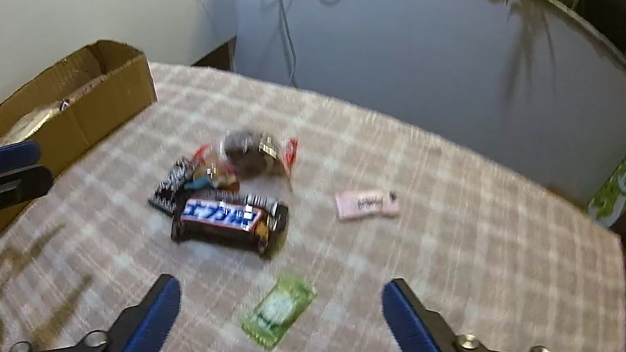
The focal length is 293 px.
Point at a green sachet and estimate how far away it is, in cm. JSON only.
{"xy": [278, 311], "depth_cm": 17.2}
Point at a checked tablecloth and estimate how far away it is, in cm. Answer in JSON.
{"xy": [443, 282], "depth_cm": 17.8}
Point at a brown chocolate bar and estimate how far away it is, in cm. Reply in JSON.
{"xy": [229, 222], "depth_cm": 19.0}
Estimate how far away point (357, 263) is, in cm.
19.1
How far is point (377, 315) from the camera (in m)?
0.169
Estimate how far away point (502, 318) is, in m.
0.155
